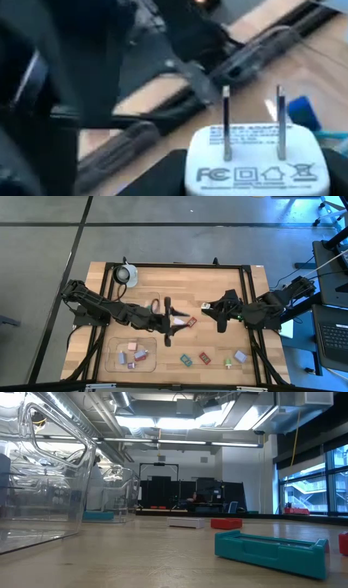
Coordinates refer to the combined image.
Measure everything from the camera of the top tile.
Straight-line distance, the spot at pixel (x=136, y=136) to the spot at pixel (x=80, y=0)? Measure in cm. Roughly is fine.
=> approx. 57 centimetres
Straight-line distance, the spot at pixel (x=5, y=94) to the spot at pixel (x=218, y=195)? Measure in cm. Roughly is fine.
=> approx. 17 centimetres
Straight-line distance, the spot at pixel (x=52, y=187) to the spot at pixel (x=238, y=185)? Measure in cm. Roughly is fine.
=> approx. 12 centimetres
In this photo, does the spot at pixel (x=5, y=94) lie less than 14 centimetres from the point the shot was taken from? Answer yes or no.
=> no
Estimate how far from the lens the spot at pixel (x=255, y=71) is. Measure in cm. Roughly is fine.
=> approx. 73 centimetres
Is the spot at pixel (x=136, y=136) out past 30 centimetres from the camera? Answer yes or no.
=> yes
